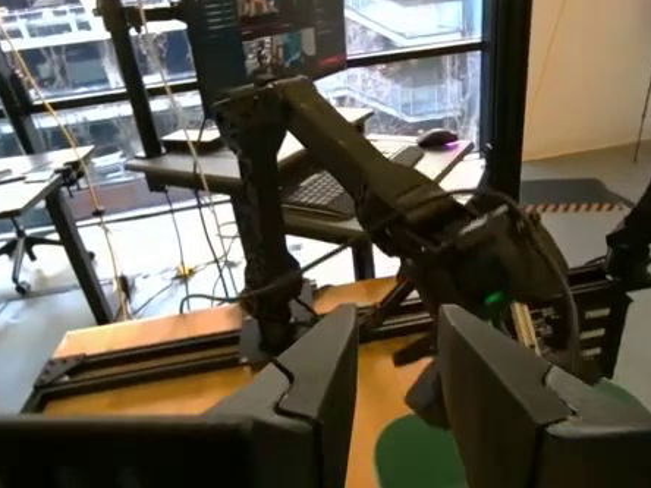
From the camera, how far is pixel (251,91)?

Its depth is about 53.6 centimetres.

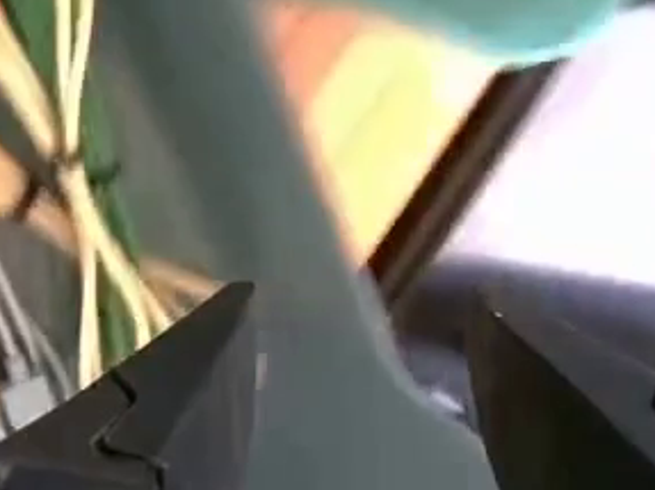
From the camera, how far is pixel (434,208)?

Its depth is about 33.0 centimetres.

